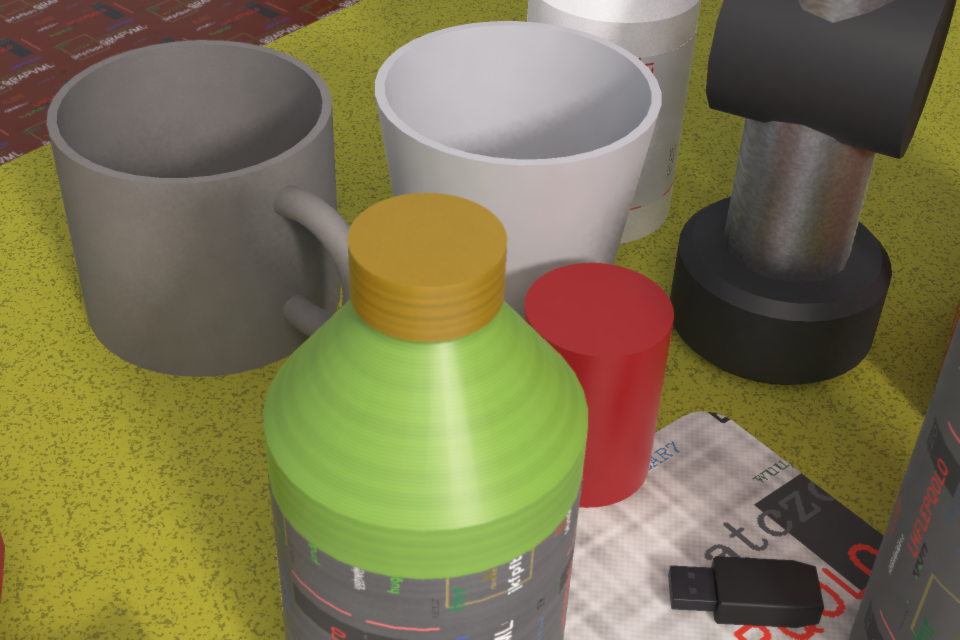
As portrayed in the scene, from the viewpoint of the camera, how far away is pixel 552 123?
0.438 meters

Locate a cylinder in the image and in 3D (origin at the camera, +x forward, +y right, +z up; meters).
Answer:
(609, 365), at (0.349, 0.035, -0.012)

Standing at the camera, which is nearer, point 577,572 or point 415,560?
point 415,560

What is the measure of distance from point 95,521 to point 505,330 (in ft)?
0.593

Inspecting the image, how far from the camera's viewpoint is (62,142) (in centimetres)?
39.4

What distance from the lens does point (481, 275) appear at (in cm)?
23.5

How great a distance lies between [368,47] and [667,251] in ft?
0.648

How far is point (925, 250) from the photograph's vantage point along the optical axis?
0.495 metres

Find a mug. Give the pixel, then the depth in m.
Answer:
(204, 237), 0.392 m

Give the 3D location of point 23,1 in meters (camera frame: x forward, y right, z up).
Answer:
(2.211, -0.779, 0.544)

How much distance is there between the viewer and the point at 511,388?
0.250 metres

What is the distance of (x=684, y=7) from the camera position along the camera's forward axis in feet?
1.444

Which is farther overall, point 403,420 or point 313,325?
point 313,325

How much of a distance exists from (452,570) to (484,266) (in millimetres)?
61

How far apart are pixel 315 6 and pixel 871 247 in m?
1.913

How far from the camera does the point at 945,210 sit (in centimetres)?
51.6

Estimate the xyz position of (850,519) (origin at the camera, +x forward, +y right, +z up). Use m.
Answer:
(0.384, 0.110, -0.059)

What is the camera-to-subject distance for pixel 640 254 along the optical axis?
48.7cm

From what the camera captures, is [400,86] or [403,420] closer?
[403,420]
